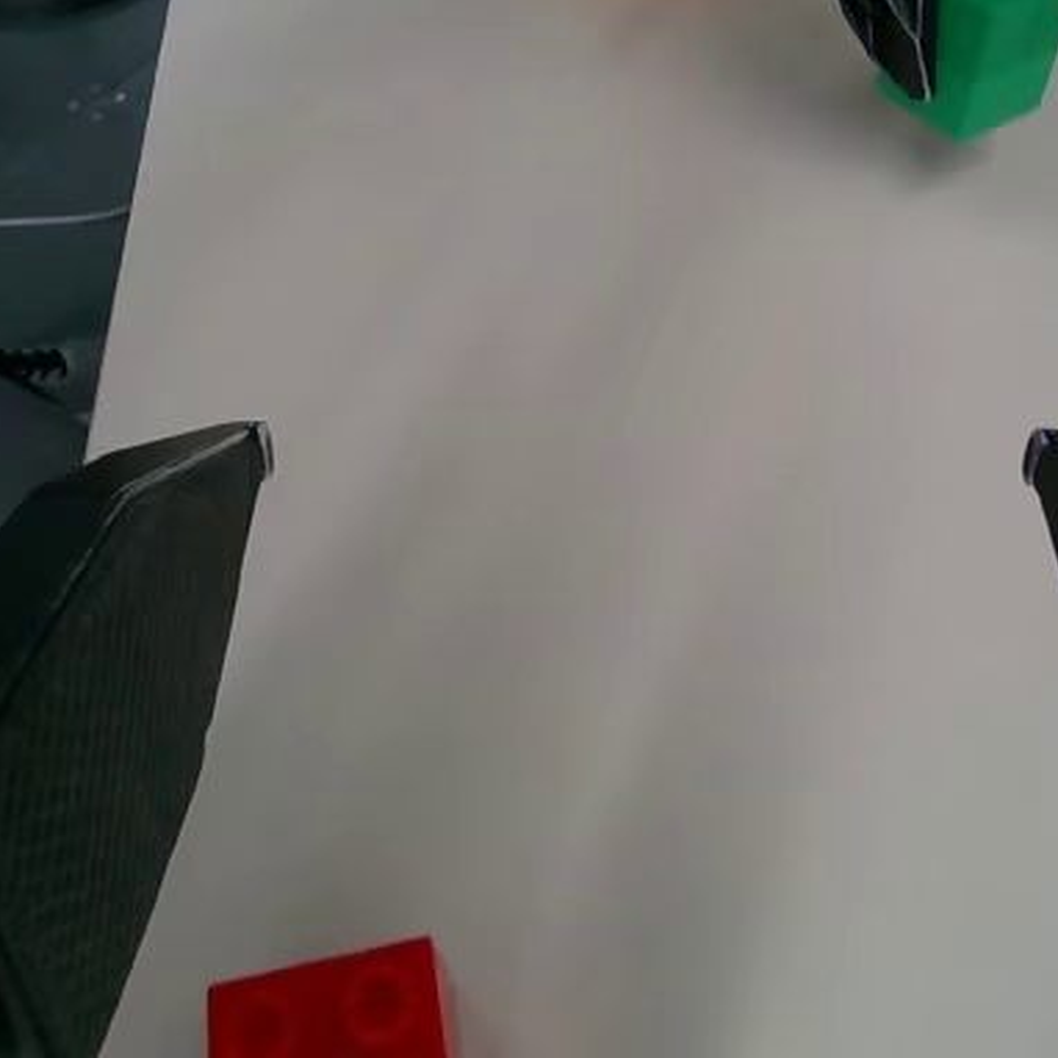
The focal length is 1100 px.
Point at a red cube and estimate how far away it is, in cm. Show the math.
Location: (380, 1001)
Opposite edges: (209, 998), (447, 998)
Size in the image = 447 − 209 = 238 px
Physical size ≈ 3.3 cm
Depth = focal length × physical size ÷ size in the image = 1100 × 3.3 ÷ 238 = 15.3 cm
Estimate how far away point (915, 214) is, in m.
0.31
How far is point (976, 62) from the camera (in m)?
0.28
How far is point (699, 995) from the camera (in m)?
0.19
